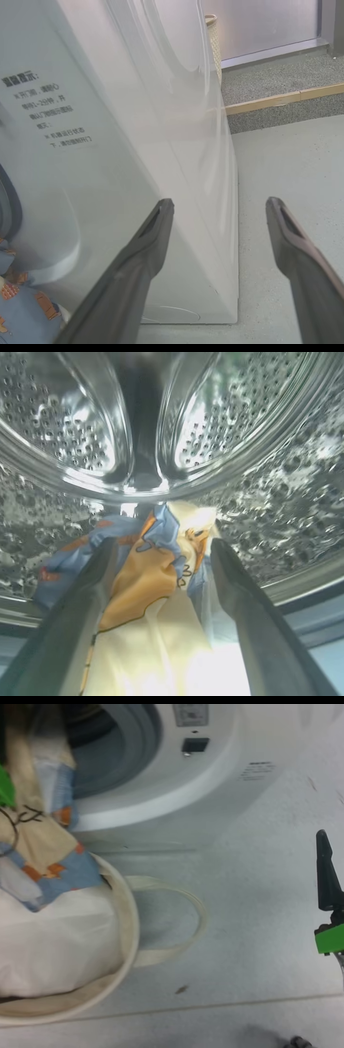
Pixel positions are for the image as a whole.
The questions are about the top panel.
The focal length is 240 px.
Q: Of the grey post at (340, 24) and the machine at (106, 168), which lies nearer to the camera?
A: The machine
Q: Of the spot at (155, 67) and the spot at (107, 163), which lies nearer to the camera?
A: The spot at (107, 163)
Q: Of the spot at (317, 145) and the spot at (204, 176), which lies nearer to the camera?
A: The spot at (204, 176)
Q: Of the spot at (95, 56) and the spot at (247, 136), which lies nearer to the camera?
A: The spot at (95, 56)
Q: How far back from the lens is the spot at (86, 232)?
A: 23.2 centimeters
